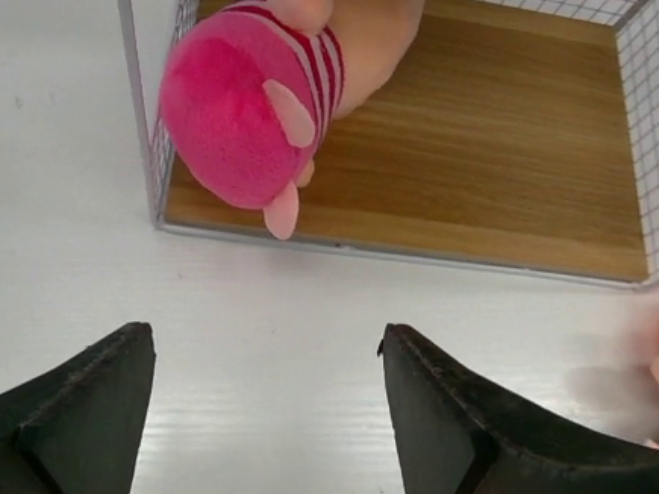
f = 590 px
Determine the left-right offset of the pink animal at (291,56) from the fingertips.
right 0.7cm
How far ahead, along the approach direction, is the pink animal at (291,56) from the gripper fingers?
roughly 13.5cm
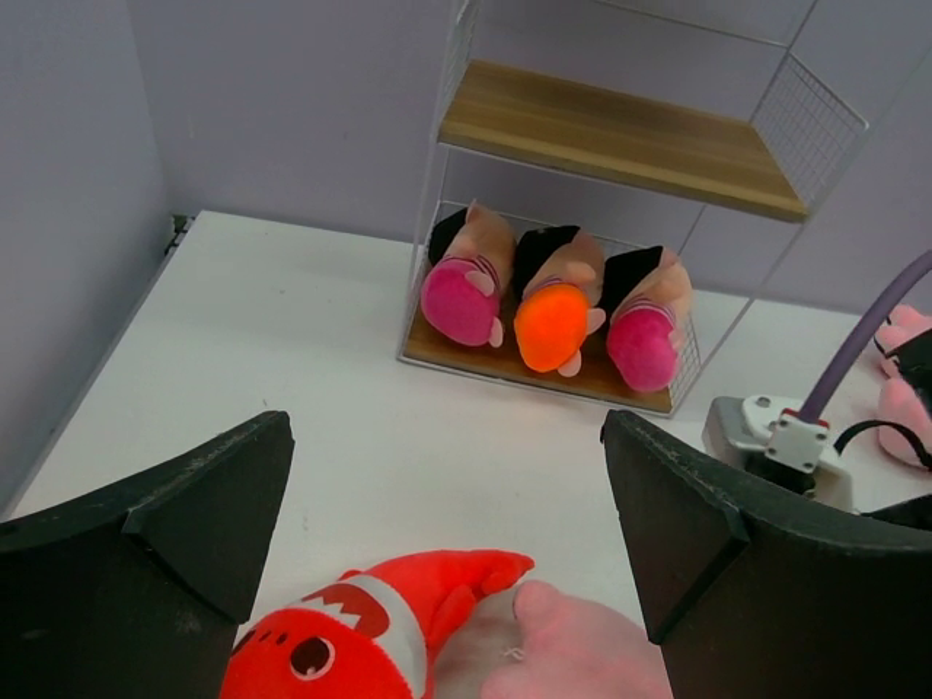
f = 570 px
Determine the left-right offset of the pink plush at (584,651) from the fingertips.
right 7.5cm
